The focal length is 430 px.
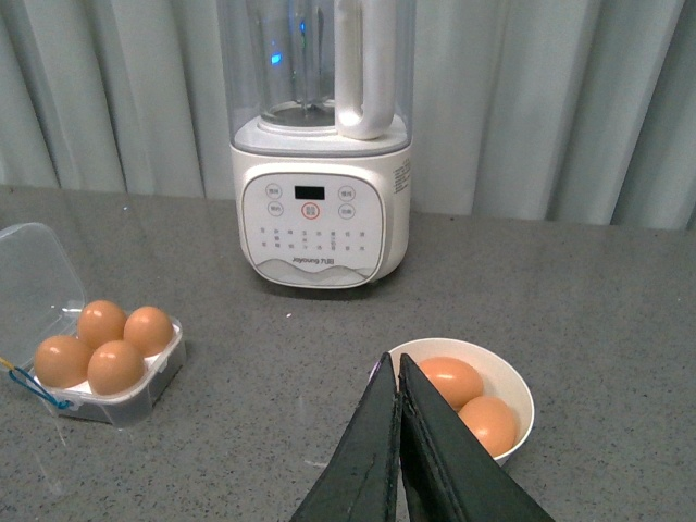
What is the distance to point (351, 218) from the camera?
1.458 feet

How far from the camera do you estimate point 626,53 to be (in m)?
0.584

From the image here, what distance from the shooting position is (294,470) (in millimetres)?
321

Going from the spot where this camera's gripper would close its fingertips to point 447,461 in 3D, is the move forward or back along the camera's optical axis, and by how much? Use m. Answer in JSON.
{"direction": "back", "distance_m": 0.033}

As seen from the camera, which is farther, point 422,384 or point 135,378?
point 135,378

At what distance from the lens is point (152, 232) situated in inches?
26.55

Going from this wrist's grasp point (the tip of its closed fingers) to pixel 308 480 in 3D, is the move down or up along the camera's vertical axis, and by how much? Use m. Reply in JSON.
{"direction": "down", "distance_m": 0.134}

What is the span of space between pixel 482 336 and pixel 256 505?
0.272 metres

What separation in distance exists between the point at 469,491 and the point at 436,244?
58.7 cm

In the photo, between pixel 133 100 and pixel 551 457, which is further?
pixel 133 100

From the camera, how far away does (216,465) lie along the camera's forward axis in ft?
1.067

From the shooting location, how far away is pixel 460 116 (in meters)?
0.655

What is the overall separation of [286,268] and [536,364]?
0.275 m

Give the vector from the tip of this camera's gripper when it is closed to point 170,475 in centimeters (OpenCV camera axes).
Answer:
(-14.0, 13.3, 21.9)

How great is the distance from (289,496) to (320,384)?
0.108 metres

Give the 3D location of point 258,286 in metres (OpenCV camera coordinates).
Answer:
(-0.112, 0.024, 0.537)

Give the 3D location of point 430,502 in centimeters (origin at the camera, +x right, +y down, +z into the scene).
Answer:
(1.3, 3.9, 7.1)

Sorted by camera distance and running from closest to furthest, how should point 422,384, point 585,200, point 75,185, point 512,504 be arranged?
1. point 512,504
2. point 422,384
3. point 585,200
4. point 75,185

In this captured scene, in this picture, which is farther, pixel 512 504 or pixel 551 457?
pixel 551 457

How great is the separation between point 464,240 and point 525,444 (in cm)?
35.3

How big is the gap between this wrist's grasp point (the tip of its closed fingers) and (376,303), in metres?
0.404

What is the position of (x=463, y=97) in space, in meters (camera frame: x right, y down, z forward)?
(0.171, -0.252, 0.640)

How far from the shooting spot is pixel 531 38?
591mm

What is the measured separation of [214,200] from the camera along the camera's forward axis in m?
0.782

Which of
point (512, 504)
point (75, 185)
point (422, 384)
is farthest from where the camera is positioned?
point (75, 185)

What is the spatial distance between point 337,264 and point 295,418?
17.2cm

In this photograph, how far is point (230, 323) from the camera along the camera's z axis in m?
0.473
